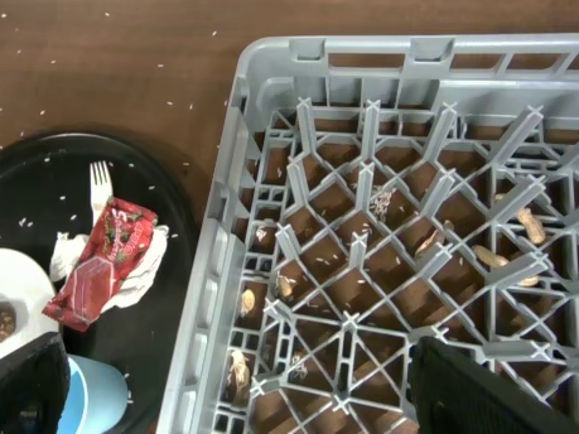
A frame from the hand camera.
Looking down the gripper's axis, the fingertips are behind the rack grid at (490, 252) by 20.7 centimeters.
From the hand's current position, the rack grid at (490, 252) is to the right.
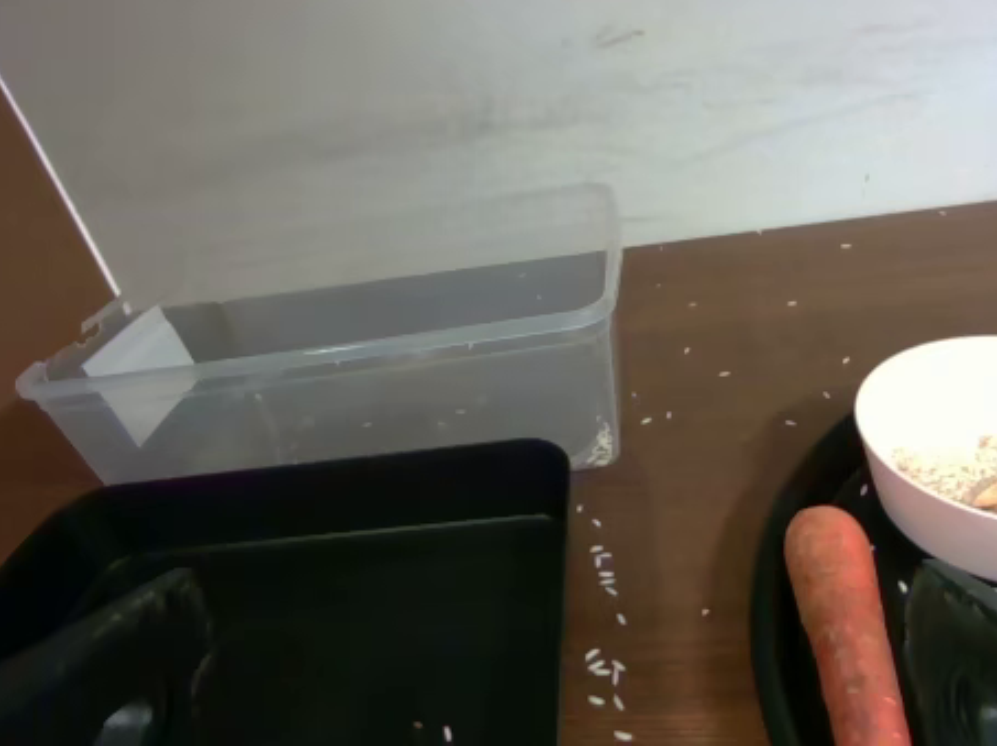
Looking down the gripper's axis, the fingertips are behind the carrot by 10.4 centimeters.
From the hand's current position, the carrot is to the right.
